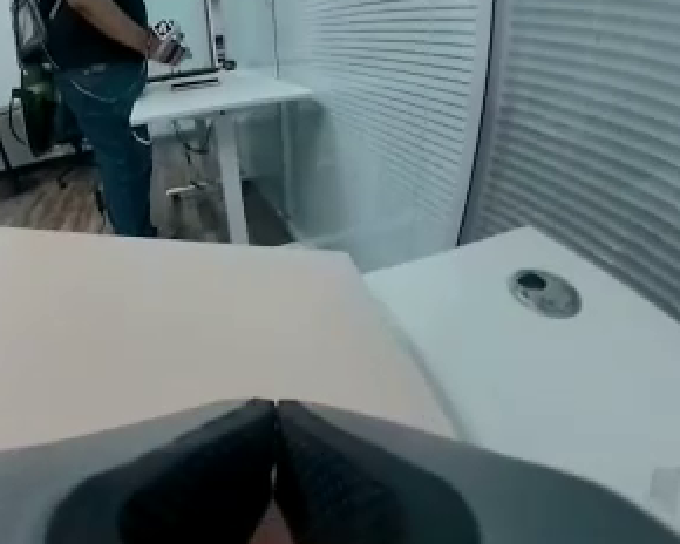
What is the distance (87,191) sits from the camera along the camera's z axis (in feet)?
6.929

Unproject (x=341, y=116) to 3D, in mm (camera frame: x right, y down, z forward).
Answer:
(13, -464, 1000)

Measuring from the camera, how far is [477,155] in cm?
59.5

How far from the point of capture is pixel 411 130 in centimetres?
74.8

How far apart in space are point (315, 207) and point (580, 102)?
1.063 meters

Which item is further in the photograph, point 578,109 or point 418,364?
point 578,109

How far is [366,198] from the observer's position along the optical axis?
1015 millimetres

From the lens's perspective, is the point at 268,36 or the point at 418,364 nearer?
the point at 418,364

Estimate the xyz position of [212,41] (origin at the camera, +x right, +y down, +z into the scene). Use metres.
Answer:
(-1.073, -2.027, 2.569)

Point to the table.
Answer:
(603, 390)

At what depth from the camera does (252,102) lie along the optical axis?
1012 mm

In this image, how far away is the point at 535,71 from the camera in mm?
451

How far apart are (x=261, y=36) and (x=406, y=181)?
113.9 centimetres

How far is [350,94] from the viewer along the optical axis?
91.8 cm

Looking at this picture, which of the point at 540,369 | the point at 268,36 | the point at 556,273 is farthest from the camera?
the point at 268,36

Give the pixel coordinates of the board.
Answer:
[113,334]

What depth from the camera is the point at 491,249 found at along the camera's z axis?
0.354 meters

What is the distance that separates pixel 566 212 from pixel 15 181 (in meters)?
3.582

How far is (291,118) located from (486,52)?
1004mm
